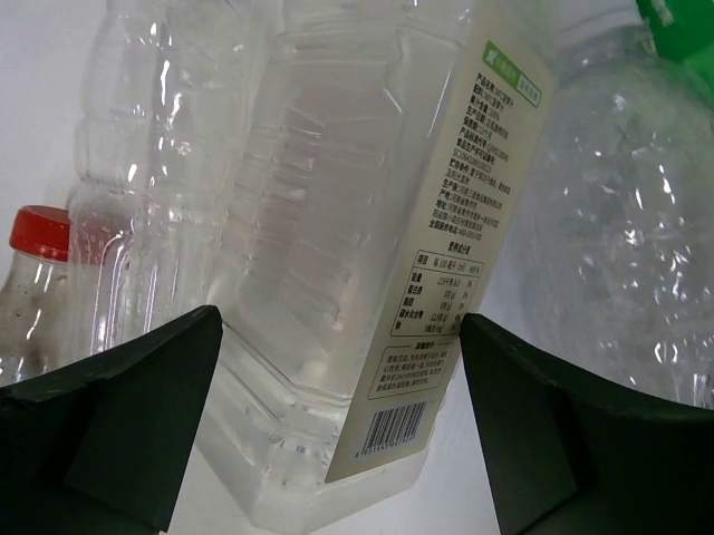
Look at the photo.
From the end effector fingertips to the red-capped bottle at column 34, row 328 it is 18.1 cm.
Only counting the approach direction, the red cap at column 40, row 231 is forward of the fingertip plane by 5.6 cm.
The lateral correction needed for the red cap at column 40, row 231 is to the left.
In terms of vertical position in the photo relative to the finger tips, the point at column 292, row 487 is further down.
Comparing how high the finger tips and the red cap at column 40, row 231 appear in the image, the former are lower.
